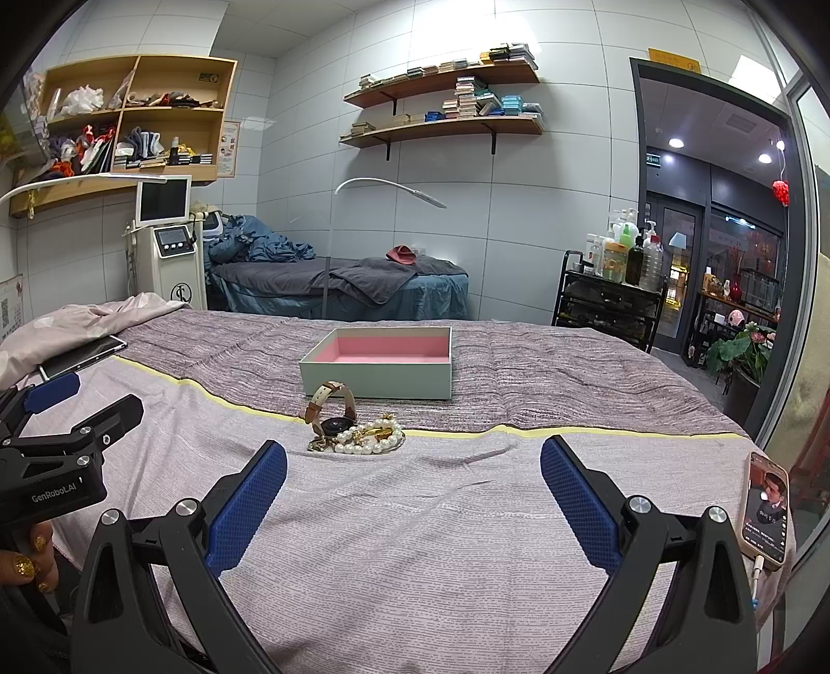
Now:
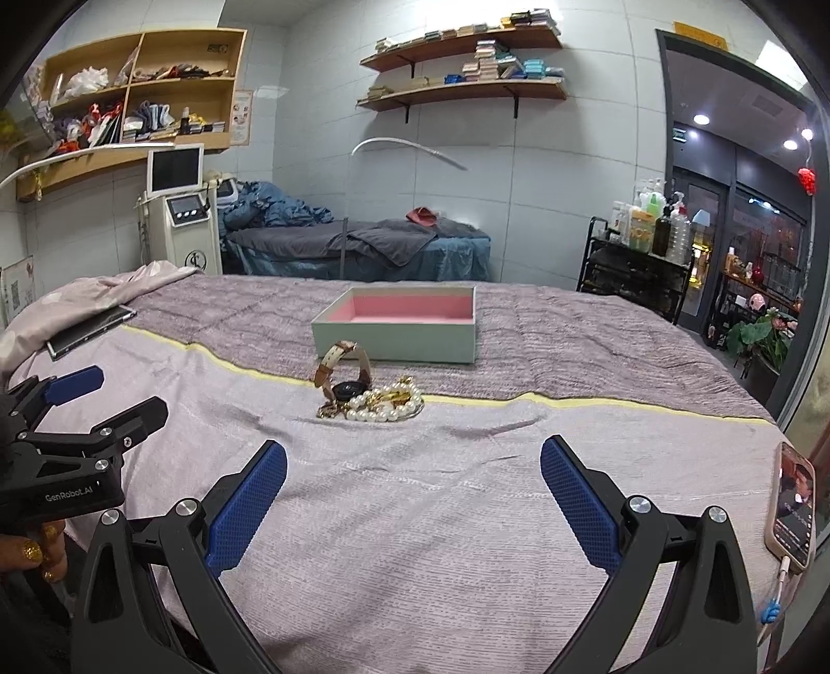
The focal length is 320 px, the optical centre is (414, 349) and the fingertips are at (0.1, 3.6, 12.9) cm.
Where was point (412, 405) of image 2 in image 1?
[394, 438]
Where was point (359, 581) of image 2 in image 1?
[353, 591]
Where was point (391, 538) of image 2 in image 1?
[380, 553]
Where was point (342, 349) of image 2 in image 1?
[330, 388]
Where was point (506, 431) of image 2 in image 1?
[479, 459]
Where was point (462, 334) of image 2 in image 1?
[440, 372]
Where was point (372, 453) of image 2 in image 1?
[359, 482]
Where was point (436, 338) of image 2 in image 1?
[415, 376]
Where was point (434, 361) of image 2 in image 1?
[413, 398]
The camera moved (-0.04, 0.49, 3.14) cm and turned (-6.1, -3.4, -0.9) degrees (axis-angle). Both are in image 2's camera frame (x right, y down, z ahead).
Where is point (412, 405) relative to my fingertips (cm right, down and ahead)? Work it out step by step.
Match in image 1: (394, 438)
Lens distortion: small
Without the rotation = (394, 438) rotated by (6.1, 3.4, 0.9) degrees = (412, 402)
Parallax in y = 402 - 405 = -3 px, too small to triangulate
Estimated depth ≈ 28.5 cm
Right of the camera = (x - centre x) · depth / focal length = (412 - 414) · 28.5 / 320 = -0.2 cm
Down from the camera = (y - centre y) · depth / focal length = (405 - 349) · 28.5 / 320 = 5.0 cm
From the fingertips = (right, down, depth) - fingertips = (-0.2, 5.0, 28.5) - (0.1, 3.6, 12.9) = (-0.3, 1.4, 15.6) cm
Between the fingers? no
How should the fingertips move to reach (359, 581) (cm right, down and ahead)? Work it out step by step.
Match in image 1: (353, 591)
Lens distortion: too large to triangulate
Estimated depth ≈ 13.9 cm
Right of the camera ≈ -3.0 cm
Down from the camera ≈ 12.8 cm
From the fingertips = (right, down, depth) - fingertips = (-3.0, 12.8, 13.9) - (0.1, 3.6, 12.9) = (-3.1, 9.2, 1.0) cm
Between the fingers? no
